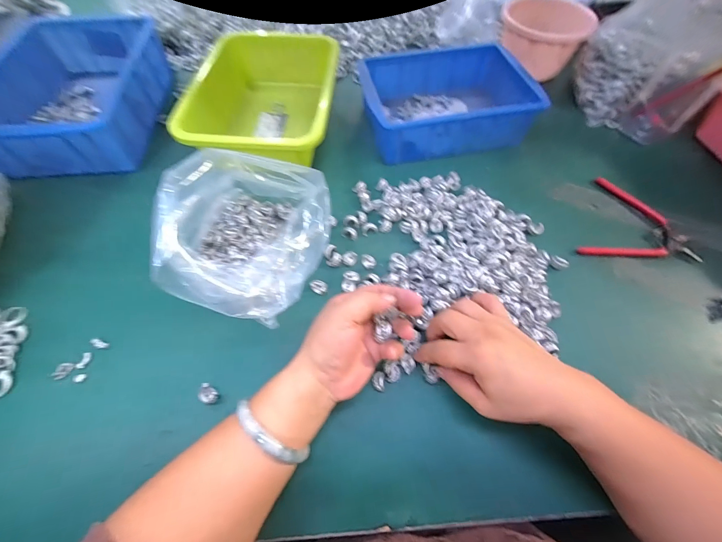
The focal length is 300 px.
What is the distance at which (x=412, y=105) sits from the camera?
0.511 m

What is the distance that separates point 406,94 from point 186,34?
1.438ft

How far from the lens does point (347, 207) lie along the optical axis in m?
0.409

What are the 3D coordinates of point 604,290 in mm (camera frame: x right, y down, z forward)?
(291, 23, 361)

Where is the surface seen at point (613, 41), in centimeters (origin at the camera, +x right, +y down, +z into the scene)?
(38.1, -34.7, 45.7)

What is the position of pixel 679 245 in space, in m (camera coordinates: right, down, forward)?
(0.392, -0.032, 0.372)

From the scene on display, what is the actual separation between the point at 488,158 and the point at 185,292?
446 mm

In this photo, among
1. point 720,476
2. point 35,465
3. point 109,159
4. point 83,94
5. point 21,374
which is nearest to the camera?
point 720,476

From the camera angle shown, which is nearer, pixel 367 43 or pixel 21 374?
pixel 21 374

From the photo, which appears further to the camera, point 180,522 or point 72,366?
point 72,366

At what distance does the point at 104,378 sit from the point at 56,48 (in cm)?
59.6

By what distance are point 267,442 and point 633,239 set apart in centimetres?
48.3

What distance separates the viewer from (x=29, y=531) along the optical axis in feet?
0.798

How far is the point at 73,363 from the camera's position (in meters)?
0.307

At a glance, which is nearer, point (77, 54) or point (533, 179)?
point (533, 179)

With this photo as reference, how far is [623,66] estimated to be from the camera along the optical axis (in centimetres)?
44.7

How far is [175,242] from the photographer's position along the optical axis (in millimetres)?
224

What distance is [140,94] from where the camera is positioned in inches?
17.97

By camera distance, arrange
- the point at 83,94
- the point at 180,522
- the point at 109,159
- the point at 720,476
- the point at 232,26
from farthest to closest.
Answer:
the point at 232,26 > the point at 83,94 > the point at 109,159 > the point at 720,476 > the point at 180,522

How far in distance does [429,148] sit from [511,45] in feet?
0.859

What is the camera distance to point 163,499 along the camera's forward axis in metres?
0.197

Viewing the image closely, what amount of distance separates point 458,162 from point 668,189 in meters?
0.323

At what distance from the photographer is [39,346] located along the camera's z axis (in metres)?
0.318
